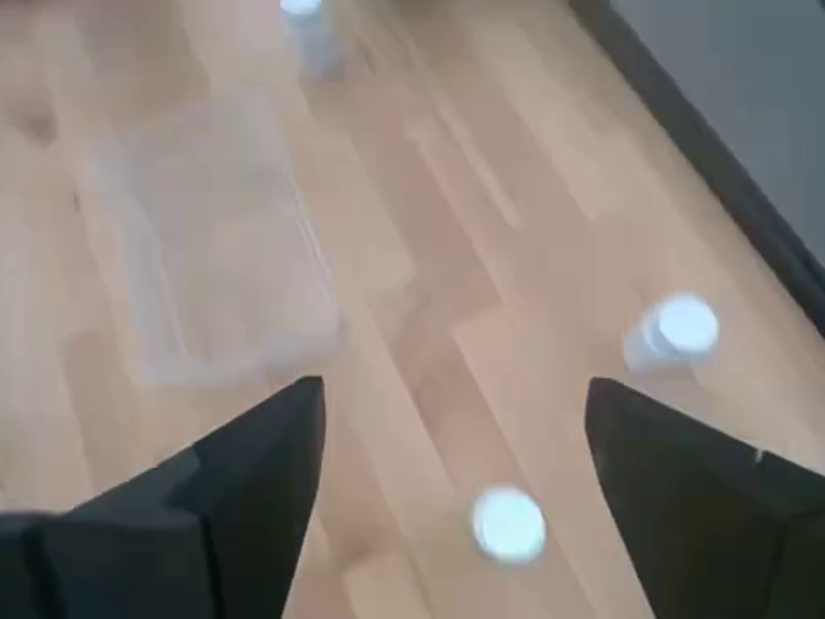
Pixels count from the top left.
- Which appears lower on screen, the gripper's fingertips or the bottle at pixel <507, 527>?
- the bottle at pixel <507, 527>
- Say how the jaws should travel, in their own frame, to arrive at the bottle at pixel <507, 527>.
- right by 5.8 centimetres, then down by 21.1 centimetres, then forward by 20.0 centimetres
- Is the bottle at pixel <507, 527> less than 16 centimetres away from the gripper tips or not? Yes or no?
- no
